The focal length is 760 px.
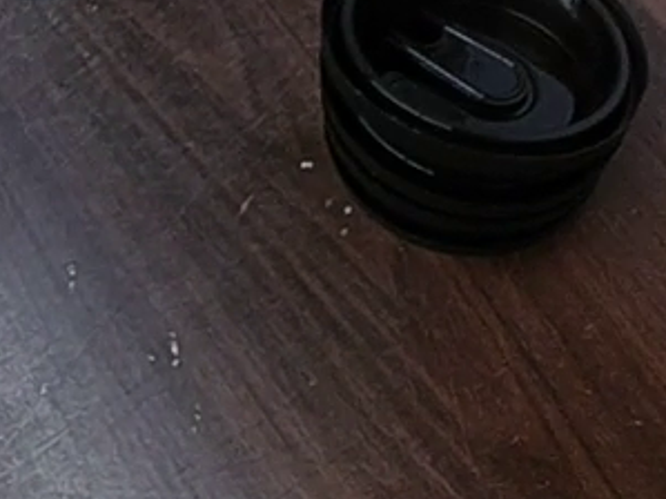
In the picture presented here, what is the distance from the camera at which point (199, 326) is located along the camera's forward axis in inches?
9.59

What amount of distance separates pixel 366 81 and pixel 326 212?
7.0 cm

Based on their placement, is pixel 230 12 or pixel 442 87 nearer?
pixel 442 87

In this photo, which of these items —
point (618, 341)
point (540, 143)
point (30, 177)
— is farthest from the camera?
point (30, 177)

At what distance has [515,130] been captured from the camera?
19.3cm

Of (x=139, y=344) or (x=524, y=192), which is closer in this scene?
(x=524, y=192)

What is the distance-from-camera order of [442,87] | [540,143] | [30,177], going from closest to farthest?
1. [540,143]
2. [442,87]
3. [30,177]

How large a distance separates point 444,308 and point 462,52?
0.079 m

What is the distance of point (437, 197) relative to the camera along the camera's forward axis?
0.645ft

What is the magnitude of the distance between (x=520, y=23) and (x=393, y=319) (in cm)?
10.0

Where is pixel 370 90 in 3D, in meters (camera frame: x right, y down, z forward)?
(0.010, -0.040, 0.187)

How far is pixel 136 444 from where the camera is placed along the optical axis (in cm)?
23.5

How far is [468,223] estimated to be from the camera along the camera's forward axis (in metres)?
0.203

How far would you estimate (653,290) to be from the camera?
0.745 feet

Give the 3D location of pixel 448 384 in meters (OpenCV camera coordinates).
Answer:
(0.036, 0.041, 0.228)

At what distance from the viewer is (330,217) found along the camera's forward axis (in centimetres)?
24.9

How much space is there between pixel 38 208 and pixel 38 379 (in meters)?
0.064

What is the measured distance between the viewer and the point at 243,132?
0.262m

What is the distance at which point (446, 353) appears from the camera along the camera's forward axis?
0.231 metres

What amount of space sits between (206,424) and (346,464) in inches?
1.83

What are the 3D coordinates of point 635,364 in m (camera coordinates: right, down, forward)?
(0.095, 0.035, 0.222)

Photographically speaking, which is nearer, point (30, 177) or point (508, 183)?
point (508, 183)

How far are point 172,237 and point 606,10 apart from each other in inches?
6.22
